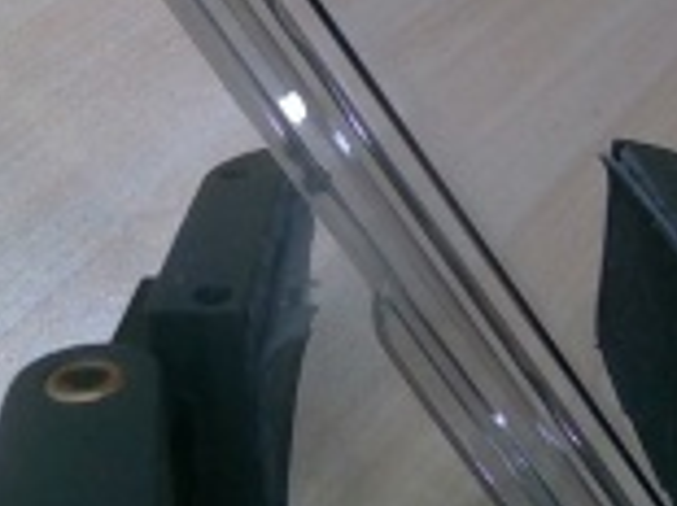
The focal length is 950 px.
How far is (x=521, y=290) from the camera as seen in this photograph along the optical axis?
142 millimetres

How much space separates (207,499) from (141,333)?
0.014 m

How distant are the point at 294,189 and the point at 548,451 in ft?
0.129

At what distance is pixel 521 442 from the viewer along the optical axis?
0.109 metres

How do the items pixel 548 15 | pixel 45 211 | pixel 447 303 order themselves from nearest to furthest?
1. pixel 447 303
2. pixel 45 211
3. pixel 548 15

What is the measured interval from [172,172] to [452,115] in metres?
0.046

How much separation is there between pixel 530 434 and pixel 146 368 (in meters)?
0.050

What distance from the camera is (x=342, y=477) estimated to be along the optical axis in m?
0.130

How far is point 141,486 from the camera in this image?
0.198ft

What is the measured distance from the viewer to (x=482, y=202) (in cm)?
14.8

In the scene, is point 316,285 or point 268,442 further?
point 316,285

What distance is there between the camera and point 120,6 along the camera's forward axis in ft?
0.488

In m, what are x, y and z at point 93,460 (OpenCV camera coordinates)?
(-0.016, 0.013, 0.063)

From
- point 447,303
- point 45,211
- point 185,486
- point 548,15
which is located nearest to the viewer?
point 185,486

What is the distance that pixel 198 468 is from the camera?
7.6cm

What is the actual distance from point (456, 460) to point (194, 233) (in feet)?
0.210

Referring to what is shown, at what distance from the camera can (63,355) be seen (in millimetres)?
73

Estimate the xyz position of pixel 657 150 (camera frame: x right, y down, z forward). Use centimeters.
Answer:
(3.4, -1.1, 9.9)

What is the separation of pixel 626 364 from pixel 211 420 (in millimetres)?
45

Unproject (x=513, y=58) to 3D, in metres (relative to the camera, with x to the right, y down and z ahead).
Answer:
(0.030, -0.033, 0.160)

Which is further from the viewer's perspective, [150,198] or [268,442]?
[150,198]

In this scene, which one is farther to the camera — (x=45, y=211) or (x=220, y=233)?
(x=45, y=211)

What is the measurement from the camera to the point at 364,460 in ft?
0.431
